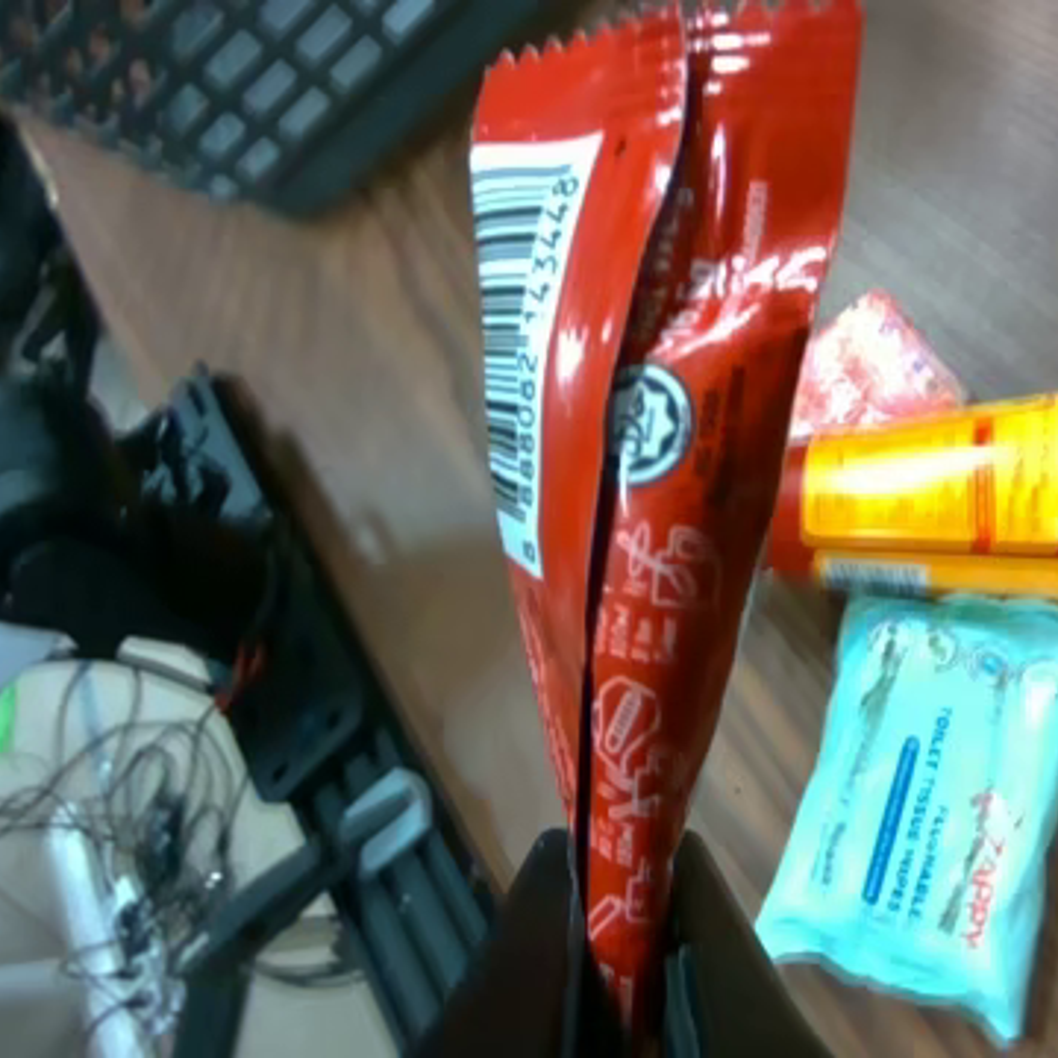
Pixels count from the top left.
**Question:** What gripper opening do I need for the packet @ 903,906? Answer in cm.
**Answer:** approximately 6.8 cm

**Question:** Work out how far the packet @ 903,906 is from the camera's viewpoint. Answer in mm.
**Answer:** approximately 270 mm

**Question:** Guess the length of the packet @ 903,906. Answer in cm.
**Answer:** approximately 11.5 cm

